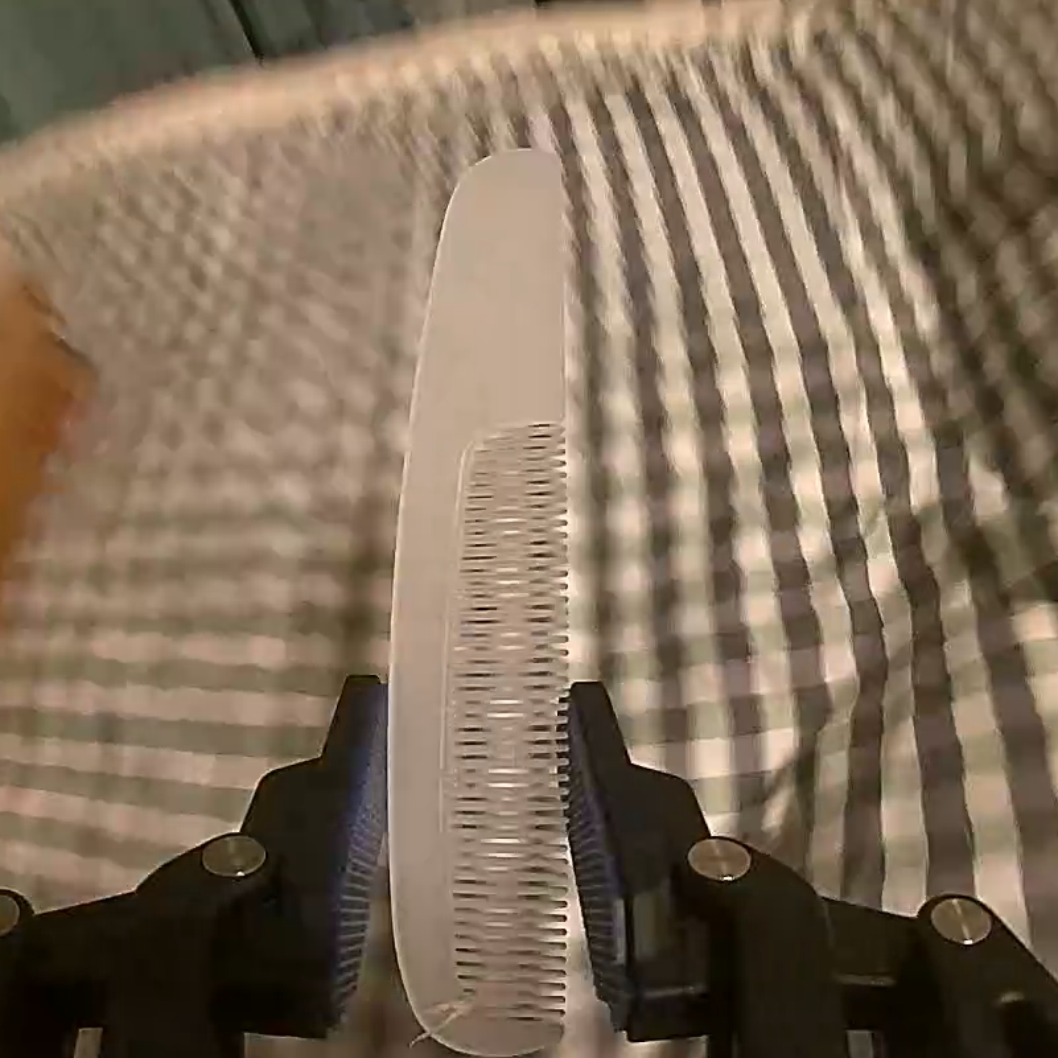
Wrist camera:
[request] How wide is the white comb at column 489, row 531 from the gripper's point of view (millimetres)?
[reply] 26 mm
[request] Now determine: the white comb at column 489, row 531 or the checked cloth at column 937, row 466, which is farther from the camera?
[reply] The checked cloth
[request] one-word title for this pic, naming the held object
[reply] Comb
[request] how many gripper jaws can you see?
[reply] two jaws
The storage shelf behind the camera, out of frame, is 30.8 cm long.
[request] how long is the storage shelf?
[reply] 30.8 cm
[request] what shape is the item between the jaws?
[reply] It's long and narrow, with rounded ends and one gently curved side.
